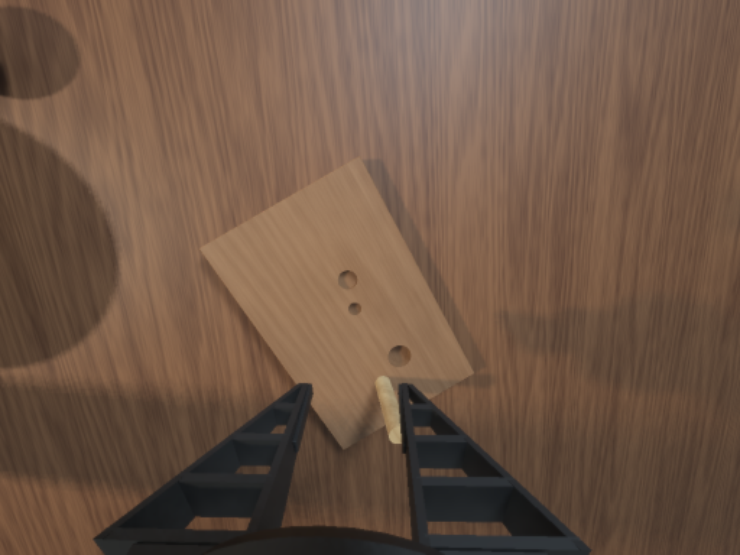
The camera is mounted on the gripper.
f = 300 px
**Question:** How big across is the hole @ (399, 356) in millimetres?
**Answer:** 18

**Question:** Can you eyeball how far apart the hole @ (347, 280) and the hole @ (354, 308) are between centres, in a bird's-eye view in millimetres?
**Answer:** 22

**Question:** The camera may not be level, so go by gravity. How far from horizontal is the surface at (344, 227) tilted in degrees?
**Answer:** 0

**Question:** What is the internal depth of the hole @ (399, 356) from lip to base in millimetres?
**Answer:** 9

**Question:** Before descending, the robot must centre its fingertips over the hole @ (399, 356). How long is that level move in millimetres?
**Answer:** 55

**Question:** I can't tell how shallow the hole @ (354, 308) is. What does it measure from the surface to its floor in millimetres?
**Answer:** 5

